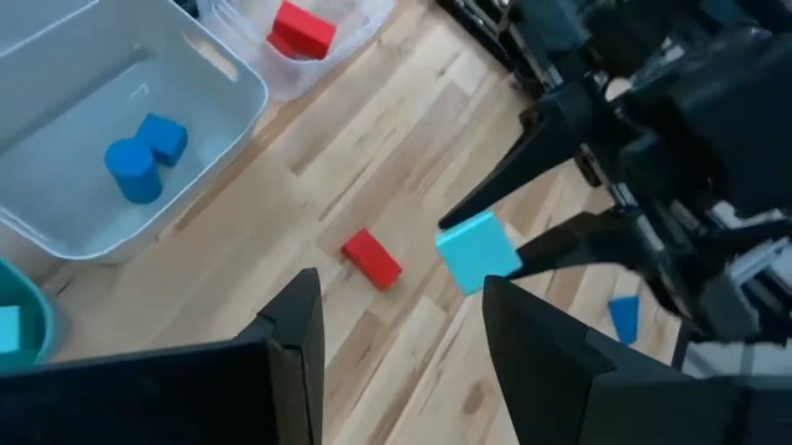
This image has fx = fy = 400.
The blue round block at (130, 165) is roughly 2.8 cm across.
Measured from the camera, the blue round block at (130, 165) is 29.2 cm away.
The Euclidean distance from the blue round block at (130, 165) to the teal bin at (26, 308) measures 12.6 cm.
